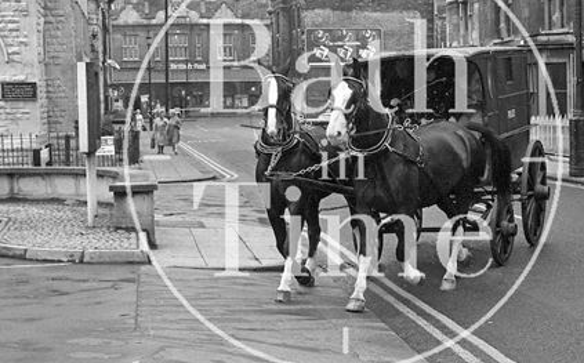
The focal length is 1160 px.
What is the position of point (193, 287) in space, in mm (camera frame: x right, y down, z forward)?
(-1070, 1162, 12723)

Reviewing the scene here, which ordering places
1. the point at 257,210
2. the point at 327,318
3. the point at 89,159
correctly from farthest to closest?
the point at 257,210
the point at 89,159
the point at 327,318

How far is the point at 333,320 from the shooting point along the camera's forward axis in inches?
426

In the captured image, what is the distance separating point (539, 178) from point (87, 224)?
22.8ft

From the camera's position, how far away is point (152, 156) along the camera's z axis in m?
44.0

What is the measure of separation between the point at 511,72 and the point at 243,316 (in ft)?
18.9

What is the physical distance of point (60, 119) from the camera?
42.3 m

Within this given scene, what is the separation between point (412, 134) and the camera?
12.0 m

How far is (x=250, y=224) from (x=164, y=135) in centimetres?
2794

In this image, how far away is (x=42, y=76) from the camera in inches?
1450

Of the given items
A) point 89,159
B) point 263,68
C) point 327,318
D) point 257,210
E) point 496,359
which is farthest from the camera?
point 257,210

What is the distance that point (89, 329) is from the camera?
1001cm

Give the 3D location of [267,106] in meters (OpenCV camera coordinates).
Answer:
(-0.25, -0.74, 11.53)

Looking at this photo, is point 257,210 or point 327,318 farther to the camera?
point 257,210

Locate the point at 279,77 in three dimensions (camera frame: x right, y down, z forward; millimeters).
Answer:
(-123, -1026, 11478)

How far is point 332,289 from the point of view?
1270cm

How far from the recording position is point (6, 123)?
35936 mm

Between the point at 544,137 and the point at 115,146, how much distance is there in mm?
13880

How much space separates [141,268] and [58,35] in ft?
99.6

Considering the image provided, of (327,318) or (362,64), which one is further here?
(362,64)

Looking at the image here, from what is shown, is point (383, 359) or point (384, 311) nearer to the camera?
point (383, 359)

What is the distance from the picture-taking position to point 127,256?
14.6 m

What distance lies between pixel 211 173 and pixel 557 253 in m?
20.1
